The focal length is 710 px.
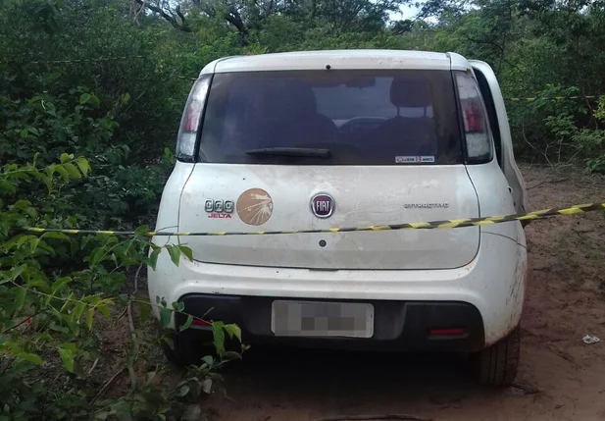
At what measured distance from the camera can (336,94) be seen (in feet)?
10.6

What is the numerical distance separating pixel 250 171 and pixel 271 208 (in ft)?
0.70

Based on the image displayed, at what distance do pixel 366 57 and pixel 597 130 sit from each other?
7271 mm

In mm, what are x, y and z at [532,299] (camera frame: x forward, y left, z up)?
(5012, -1618, -627)

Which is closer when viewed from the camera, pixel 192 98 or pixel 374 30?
pixel 192 98

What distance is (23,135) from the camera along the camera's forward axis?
454 cm

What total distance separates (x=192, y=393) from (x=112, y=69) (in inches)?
169

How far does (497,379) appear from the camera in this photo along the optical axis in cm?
344

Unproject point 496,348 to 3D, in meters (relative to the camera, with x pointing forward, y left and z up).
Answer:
(3.32, -0.90, -0.64)

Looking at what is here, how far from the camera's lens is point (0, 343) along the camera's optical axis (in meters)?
2.38

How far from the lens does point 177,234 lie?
10.1 feet

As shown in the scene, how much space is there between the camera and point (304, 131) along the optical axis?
10.5 feet

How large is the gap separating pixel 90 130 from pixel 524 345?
3374 mm

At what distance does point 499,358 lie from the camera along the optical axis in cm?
335

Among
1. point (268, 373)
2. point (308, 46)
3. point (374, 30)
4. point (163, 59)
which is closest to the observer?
point (268, 373)

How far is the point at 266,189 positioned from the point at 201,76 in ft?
2.47

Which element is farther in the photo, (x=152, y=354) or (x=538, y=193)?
(x=538, y=193)

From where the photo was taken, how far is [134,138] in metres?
6.61

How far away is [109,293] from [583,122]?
9155 millimetres

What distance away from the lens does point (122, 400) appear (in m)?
2.86

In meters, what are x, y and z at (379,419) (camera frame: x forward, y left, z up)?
(3.23, -0.35, -0.95)

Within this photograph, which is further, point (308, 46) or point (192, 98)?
point (308, 46)

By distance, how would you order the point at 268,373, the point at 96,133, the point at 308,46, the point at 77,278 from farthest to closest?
the point at 308,46 > the point at 96,133 > the point at 268,373 > the point at 77,278
